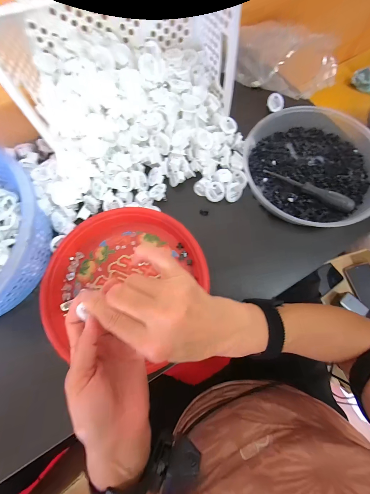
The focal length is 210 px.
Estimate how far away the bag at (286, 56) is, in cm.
41.0
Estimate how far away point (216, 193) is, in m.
0.357
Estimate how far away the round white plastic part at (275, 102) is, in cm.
41.2
